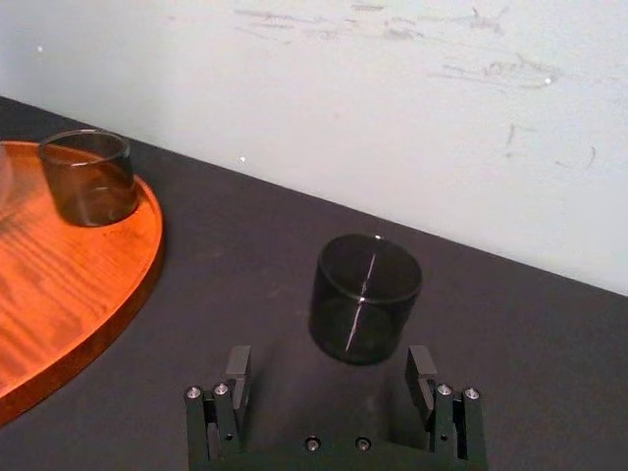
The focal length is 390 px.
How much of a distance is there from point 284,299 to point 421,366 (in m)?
0.15

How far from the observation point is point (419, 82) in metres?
0.34

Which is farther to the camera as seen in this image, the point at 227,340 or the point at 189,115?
the point at 189,115

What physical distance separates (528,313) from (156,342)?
0.939 feet

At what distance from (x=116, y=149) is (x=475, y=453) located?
1.130 feet

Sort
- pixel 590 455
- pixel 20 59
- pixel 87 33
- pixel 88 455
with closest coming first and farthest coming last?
pixel 88 455 → pixel 590 455 → pixel 87 33 → pixel 20 59

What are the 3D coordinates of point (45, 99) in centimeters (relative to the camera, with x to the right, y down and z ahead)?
(-37.1, -19.5, 52.5)

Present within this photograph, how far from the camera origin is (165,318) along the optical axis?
26.4cm

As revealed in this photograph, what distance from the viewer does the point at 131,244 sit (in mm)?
318

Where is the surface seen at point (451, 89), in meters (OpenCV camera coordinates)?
(0.116, -0.130, 0.329)

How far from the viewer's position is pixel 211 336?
0.846 feet

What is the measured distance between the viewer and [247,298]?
290 mm

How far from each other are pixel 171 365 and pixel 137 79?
14.25 inches

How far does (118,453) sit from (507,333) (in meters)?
0.27

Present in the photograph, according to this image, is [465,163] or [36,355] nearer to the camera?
[36,355]

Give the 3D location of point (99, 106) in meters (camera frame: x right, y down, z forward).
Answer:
(-0.279, -0.174, 0.493)

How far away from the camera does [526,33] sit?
0.953 feet

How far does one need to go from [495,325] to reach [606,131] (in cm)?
17.7

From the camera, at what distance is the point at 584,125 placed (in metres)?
0.31

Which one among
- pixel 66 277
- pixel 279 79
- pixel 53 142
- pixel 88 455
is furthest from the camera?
pixel 279 79

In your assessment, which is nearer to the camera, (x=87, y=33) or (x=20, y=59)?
(x=87, y=33)

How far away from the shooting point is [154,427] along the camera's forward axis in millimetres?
203

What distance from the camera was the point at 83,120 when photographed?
515mm
